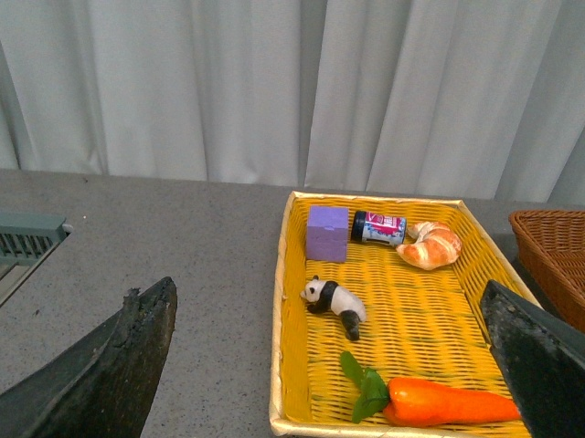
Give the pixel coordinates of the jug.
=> The camera can't see the jug from here.
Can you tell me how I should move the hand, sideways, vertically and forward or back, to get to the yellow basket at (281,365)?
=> 2.0 cm left, 19.7 cm down and 13.3 cm forward in the gripper frame.
